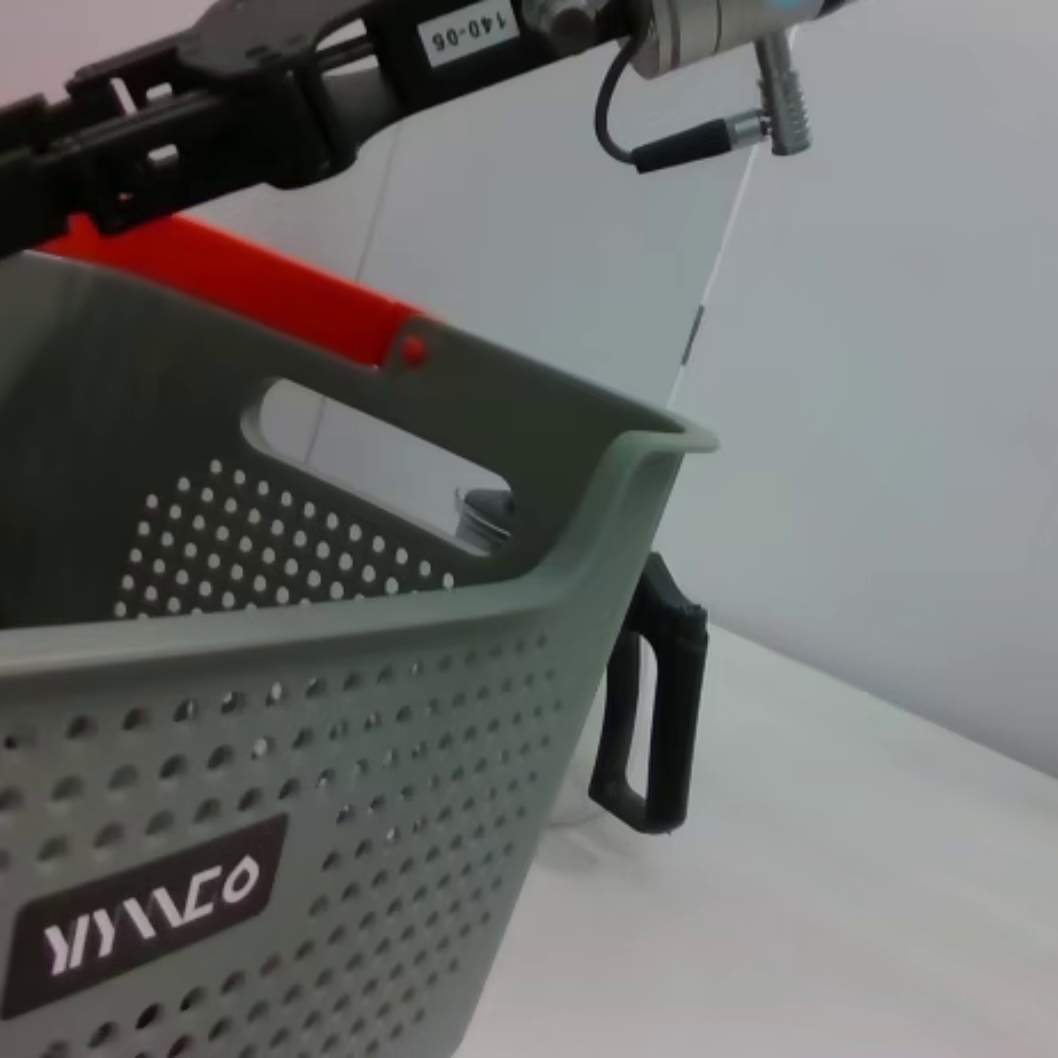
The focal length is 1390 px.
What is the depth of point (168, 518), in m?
0.476
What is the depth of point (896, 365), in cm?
93.2
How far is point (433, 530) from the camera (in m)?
0.445
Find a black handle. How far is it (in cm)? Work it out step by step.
Position in the image: (660, 621)
Edge pixels: (634, 827), (672, 578)
Apparent span = √((672 - 634)² + (827 - 578)²) = 252 px
Real span ≈ 10.0 cm
Distance = focal length × real span / apparent span = 1390 × 10.0 / 252 = 55.2 cm
